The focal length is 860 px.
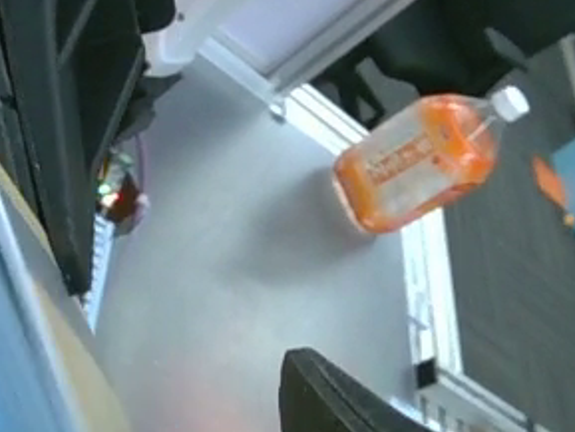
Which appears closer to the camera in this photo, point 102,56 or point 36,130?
point 36,130

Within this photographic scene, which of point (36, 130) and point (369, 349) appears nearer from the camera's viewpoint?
point (36, 130)

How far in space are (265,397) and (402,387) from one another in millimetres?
211

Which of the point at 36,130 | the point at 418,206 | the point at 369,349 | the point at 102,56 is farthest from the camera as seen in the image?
the point at 418,206

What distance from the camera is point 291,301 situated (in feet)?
2.677

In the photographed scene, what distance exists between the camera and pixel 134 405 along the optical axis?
23.98 inches

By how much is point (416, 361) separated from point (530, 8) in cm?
187.2

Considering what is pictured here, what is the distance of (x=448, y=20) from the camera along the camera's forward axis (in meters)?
2.657

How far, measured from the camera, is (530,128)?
4.570 m

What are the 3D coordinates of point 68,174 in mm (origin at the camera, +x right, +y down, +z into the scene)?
(-34, -7, 132)

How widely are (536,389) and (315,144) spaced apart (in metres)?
2.449

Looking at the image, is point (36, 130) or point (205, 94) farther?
point (205, 94)

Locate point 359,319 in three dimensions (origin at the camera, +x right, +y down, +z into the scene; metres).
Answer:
(0.068, 0.104, 0.890)

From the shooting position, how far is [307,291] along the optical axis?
845mm

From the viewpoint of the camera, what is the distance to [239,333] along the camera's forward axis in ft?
2.417

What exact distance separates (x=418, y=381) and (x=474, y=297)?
235.2cm

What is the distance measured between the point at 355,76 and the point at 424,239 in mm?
1770

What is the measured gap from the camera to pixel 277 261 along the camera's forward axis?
832 millimetres

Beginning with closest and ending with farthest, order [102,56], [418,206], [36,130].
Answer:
[36,130], [102,56], [418,206]

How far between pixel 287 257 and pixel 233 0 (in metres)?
0.355

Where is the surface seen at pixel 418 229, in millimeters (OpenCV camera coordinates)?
(151, 18, 1080)

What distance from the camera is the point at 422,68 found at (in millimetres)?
2482

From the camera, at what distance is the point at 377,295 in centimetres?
93.8
